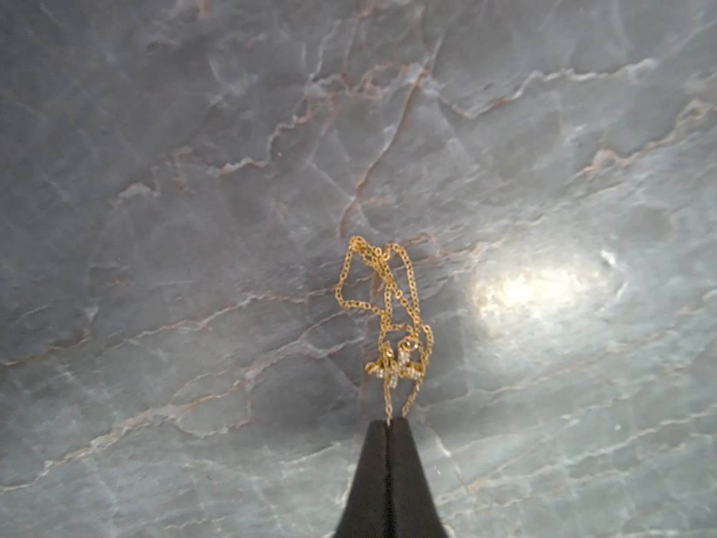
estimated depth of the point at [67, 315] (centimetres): 10.8
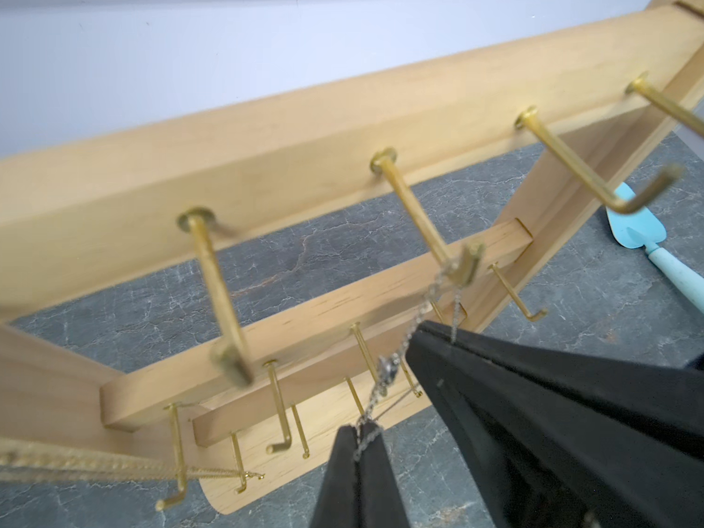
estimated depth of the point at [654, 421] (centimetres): 7.2
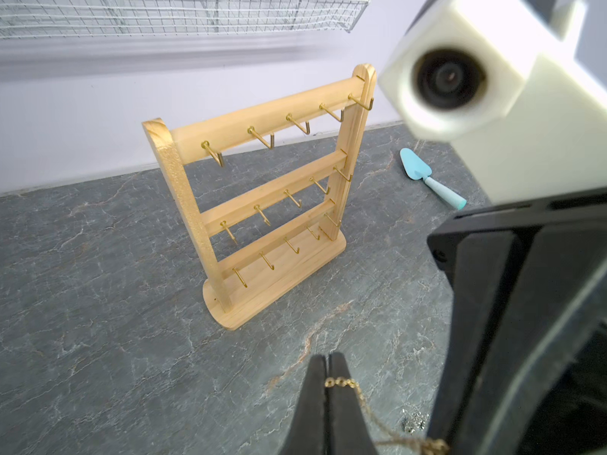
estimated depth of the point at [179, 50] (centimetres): 47.7
